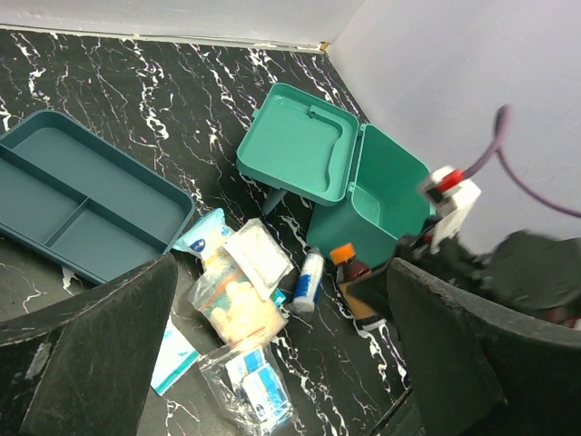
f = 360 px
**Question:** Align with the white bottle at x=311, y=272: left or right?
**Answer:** right

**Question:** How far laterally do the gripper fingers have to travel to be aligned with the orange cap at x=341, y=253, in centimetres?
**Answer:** 7.4 to the right

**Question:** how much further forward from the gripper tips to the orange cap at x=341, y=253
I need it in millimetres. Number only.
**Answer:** 179

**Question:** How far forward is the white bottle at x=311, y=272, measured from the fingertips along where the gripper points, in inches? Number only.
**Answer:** 7.5

